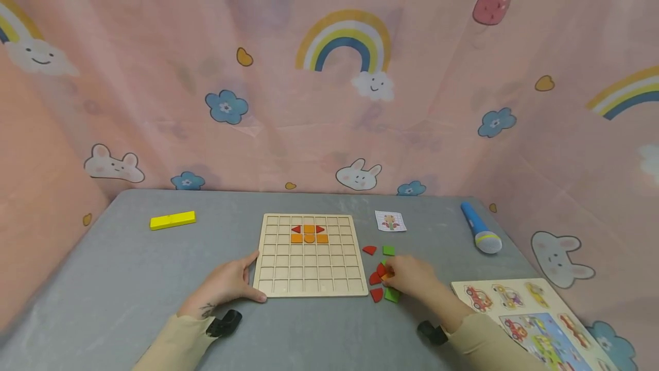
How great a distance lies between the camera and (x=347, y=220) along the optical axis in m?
0.633

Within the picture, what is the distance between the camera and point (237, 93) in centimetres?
50.1

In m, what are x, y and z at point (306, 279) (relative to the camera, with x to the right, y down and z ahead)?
(-0.028, 0.209, 0.502)

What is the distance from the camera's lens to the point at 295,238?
1.885ft

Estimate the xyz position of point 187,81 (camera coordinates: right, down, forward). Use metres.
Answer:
(-0.258, -0.224, 0.483)

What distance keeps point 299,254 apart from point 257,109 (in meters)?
0.359

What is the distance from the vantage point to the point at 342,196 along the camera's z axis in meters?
0.714

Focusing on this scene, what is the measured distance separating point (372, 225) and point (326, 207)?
12.9 cm

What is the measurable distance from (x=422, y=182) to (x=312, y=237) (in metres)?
0.371

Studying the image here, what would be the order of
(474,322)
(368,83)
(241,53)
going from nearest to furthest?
(474,322) → (241,53) → (368,83)

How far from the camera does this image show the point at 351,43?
46.3cm

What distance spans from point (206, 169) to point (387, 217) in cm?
49.3

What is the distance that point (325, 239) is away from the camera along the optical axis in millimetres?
580

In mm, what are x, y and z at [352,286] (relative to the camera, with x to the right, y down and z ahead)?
(65, 223, 498)

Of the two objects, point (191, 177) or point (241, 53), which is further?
point (191, 177)

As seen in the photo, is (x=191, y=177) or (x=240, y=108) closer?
(x=240, y=108)

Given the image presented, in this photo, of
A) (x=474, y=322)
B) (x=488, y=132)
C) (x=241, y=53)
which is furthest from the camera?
(x=488, y=132)

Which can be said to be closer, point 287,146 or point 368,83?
point 368,83

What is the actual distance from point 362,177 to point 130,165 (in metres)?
0.589

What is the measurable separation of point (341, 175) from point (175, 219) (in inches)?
16.75

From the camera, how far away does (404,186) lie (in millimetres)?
727

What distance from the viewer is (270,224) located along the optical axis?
599 mm

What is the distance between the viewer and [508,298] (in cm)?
50.3
